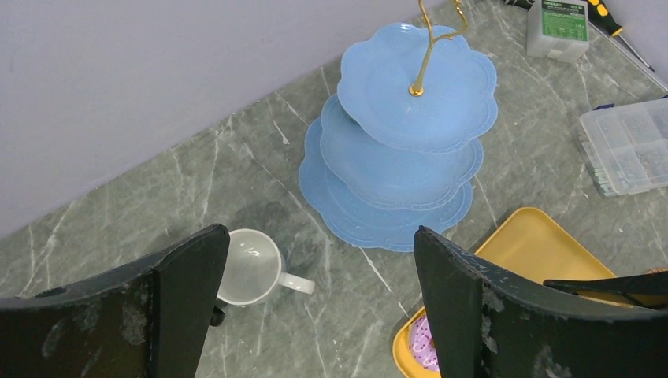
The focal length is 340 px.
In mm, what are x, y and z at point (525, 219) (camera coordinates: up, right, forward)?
(-42, 288, 505)

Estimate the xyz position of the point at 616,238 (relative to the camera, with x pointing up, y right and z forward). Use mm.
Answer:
(-70, 422, 501)

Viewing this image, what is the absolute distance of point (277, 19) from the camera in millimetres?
469

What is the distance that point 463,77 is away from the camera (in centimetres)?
34.3

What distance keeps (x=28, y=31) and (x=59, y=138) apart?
147 mm

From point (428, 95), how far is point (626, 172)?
372 mm

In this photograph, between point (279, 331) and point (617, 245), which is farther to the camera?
point (617, 245)

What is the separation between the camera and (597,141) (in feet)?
1.672

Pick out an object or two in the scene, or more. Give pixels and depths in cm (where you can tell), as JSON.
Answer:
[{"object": "clear organiser box", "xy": [630, 146]}, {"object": "white mug", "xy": [248, 266], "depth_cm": 44.8}]

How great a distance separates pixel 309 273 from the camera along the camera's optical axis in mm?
479

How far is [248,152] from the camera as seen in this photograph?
1.766 feet

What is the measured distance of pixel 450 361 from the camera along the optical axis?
0.103m

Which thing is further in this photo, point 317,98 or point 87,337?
point 317,98

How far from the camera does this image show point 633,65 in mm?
604

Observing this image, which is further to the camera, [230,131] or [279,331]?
[230,131]

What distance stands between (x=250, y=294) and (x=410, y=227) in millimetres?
240

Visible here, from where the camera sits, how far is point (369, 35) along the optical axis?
610 millimetres

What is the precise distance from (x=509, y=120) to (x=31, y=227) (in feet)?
2.491
